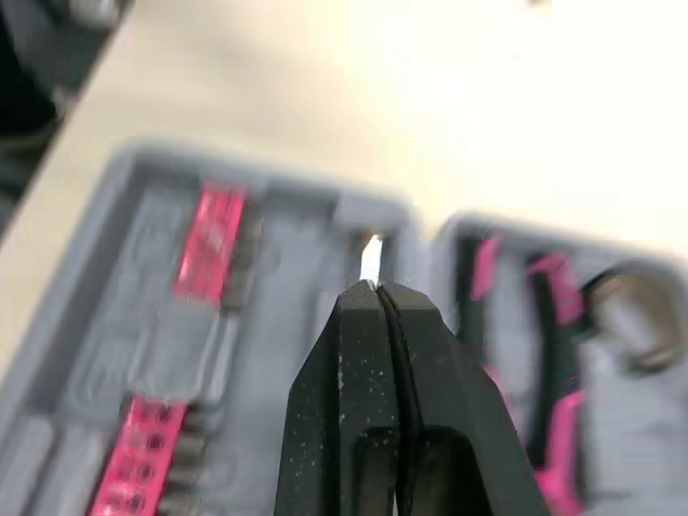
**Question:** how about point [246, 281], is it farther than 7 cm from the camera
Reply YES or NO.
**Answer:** YES

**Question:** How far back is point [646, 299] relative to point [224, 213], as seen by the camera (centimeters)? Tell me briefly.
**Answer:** 2.6 cm.

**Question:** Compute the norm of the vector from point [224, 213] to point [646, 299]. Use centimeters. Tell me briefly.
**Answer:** 17.9 cm or so.

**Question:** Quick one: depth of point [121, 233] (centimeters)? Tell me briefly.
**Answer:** About 15.3 cm.

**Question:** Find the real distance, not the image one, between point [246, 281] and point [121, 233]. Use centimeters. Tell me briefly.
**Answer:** Around 4.9 cm, point to point.

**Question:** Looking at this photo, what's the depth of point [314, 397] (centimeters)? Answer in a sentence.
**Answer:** I'd estimate 6.2 cm.

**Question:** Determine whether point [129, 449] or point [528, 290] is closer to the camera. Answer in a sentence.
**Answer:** The nearer one is point [129, 449].

